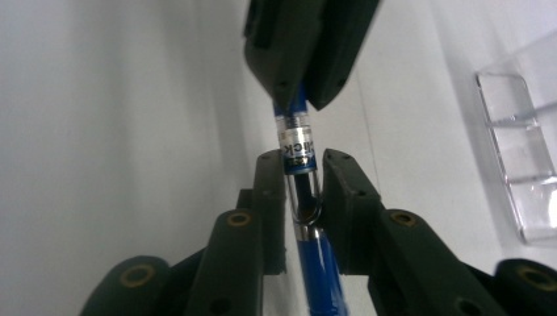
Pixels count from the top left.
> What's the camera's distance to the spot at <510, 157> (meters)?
Maybe 0.201 m.
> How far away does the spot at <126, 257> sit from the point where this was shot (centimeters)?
Close to 11.3 cm.
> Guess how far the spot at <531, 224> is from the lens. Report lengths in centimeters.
19.6 cm or so.
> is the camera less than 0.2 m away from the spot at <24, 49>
yes
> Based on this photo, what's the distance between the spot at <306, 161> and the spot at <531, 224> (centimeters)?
Estimated: 20.4 cm.
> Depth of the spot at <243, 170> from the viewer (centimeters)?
Roughly 13.6 cm from the viewpoint.
